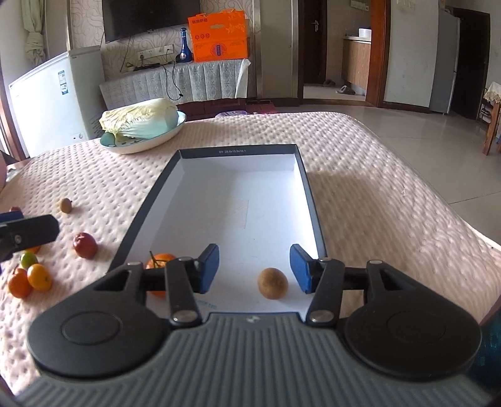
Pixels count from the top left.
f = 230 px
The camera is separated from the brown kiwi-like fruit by 16.4 cm.
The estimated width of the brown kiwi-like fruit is 2.3 cm.
